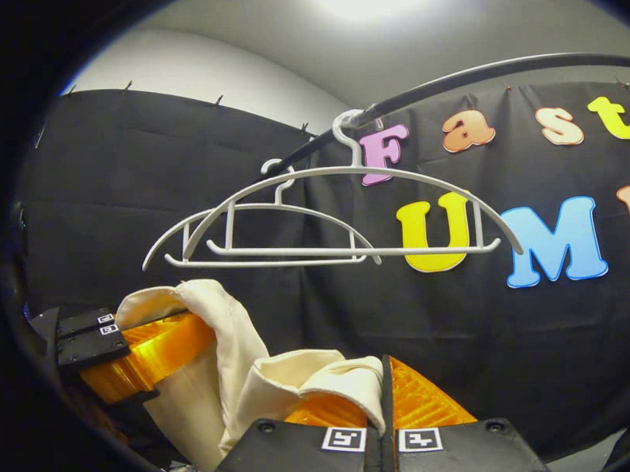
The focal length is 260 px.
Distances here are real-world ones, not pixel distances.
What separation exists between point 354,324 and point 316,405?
93.0 centimetres

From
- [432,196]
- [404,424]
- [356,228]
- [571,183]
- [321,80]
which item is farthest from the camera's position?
[321,80]

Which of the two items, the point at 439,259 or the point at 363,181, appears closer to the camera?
the point at 439,259

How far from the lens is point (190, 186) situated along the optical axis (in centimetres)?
95.5

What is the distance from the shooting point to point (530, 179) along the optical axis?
59.4 centimetres

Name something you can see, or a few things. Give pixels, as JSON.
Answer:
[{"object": "cream garment", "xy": [222, 370]}]

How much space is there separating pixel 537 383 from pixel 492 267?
48.4 cm

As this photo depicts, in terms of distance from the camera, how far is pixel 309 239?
1.282 meters

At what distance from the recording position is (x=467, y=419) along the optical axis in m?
0.058

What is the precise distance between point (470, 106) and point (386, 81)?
1.416m

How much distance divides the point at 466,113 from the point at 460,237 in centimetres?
63.6

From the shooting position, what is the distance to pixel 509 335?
20.79 inches

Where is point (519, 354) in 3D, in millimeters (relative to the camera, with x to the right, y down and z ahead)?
(593, 414, 483)

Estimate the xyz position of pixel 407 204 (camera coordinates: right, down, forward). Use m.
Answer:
(0.371, -0.148, 0.955)

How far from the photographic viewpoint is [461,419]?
5.9 centimetres

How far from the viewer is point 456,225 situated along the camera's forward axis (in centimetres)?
78.5

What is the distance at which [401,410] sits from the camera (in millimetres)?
74
